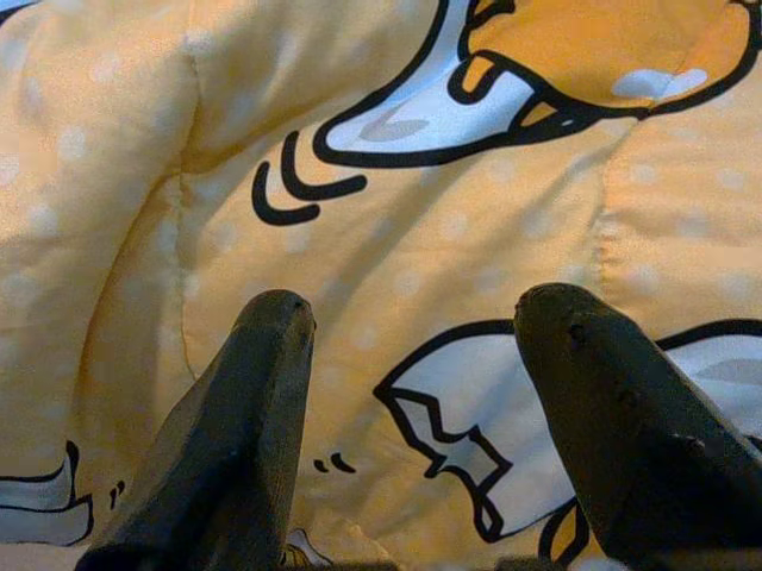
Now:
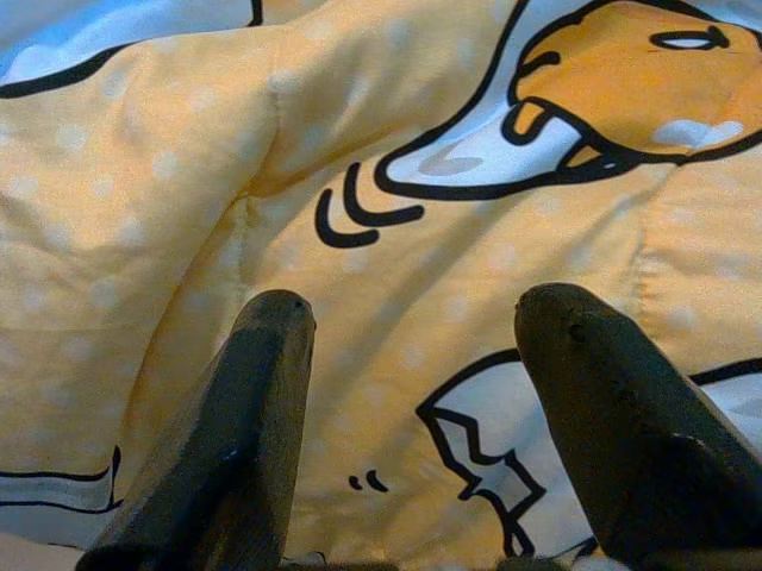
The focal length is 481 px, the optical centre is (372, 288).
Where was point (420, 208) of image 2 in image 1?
[363, 178]
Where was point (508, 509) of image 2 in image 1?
[477, 483]
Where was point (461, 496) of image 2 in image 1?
[427, 474]
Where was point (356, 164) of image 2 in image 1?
[294, 133]
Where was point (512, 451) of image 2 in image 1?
[476, 427]
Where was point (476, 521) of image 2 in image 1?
[446, 496]
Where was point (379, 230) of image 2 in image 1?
[320, 204]
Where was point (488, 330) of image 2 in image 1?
[443, 304]
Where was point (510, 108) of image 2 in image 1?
[459, 64]
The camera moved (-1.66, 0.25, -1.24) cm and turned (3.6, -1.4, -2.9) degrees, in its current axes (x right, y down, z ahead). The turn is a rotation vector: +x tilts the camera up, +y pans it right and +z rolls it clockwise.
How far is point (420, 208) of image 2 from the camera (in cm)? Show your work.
In image 1: (363, 178)
Lens distortion: small
With the camera's turn undone = (363, 178) rotated by (-3.6, 1.4, 2.9) degrees = (380, 209)
Shift in x = 380 - 420 = -40 px
Pixels from centre = 380 - 372 = 8 px
Depth = (focal length · move right - pixels from centre · move ahead) / shift = (481 · (-1.66) - 8 · (-1.24)) / (-40) = (-798.46 - (-9.92)) / (-40) = -788.54 / (-40) = 19.7 cm
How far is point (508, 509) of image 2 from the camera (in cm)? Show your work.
In image 1: (477, 483)
Lens distortion: small
With the camera's turn undone = (477, 483) rotated by (-3.6, 1.4, 2.9) degrees = (481, 526)
Shift in x = 481 - 508 = -27 px
Pixels from centre = 481 - 372 = 109 px
Depth = (focal length · move right - pixels from centre · move ahead) / shift = (481 · (-1.66) - 109 · (-1.24)) / (-27) = (-798.46 - (-135.16)) / (-27) = -663.3 / (-27) = 24.6 cm
